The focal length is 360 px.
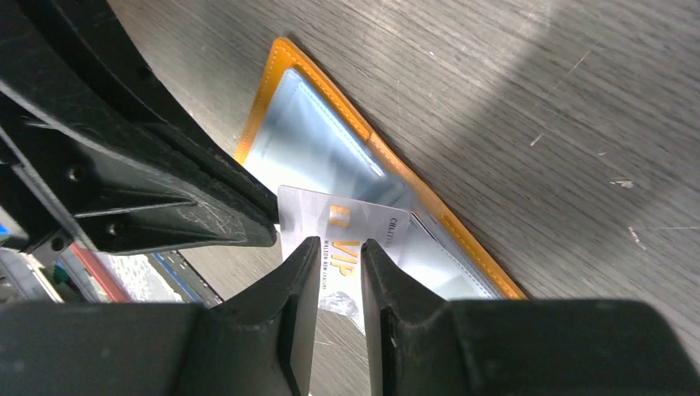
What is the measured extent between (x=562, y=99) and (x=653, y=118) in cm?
2.1

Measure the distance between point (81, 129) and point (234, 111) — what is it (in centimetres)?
9.4

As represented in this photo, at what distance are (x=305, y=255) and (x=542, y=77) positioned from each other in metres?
0.089

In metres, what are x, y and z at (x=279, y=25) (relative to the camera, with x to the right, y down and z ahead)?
(-0.028, -0.076, 0.152)

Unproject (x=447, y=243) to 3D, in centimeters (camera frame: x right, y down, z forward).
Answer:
(4.2, 1.7, 14.6)

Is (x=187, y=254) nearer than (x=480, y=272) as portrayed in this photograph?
No

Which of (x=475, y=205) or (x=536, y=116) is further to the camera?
(x=475, y=205)

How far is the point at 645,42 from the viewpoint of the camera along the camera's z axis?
0.084 meters

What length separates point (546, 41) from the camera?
9.6 cm

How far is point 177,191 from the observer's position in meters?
0.140

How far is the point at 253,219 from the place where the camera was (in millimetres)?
144

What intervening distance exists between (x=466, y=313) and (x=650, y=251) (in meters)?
0.105

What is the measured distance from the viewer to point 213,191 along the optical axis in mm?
138

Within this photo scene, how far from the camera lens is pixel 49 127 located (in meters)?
0.120

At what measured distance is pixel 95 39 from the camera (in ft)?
0.422

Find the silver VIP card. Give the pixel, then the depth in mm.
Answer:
[376, 216], 148 mm

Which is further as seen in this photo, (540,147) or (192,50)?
(192,50)

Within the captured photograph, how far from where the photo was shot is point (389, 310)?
7.4 cm
